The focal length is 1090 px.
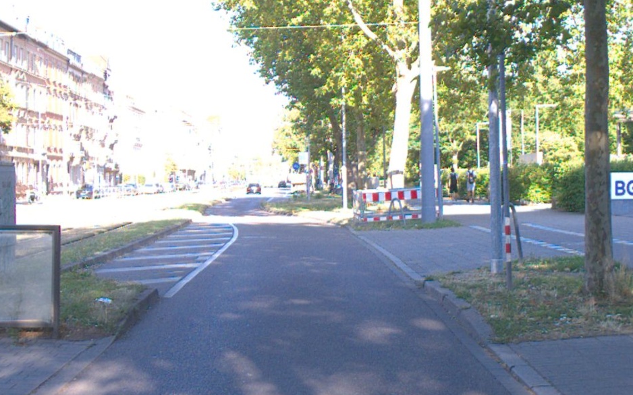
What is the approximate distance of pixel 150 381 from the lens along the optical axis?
778 cm

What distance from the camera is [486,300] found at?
11538mm

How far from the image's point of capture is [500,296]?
11.9 metres

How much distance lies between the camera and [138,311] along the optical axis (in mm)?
10903

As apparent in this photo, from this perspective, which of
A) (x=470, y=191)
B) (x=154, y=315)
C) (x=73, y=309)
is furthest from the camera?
(x=470, y=191)

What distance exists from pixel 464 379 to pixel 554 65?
118 ft

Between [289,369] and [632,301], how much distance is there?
15.0 feet

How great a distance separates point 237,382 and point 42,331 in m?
2.61

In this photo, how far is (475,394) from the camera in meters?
7.40

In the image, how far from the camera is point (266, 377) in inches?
314

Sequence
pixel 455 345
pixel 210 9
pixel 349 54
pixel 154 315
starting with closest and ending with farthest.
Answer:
pixel 455 345 < pixel 154 315 < pixel 210 9 < pixel 349 54

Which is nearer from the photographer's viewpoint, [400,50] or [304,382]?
[304,382]

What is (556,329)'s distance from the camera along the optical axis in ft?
31.9

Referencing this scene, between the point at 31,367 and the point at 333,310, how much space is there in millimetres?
4007

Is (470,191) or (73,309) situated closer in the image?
(73,309)

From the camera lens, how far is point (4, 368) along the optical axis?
318 inches

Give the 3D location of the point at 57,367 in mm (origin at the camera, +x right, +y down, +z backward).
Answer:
(-1946, 1212, -8253)

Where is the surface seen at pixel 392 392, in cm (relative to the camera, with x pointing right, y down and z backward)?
(51, 126, -741)

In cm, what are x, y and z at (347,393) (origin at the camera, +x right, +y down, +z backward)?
(21, 125, -734)

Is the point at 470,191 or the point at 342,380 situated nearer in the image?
the point at 342,380

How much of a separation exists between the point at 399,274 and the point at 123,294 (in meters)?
5.79

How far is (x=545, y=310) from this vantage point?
34.5 feet

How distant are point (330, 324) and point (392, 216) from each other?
78.2 feet
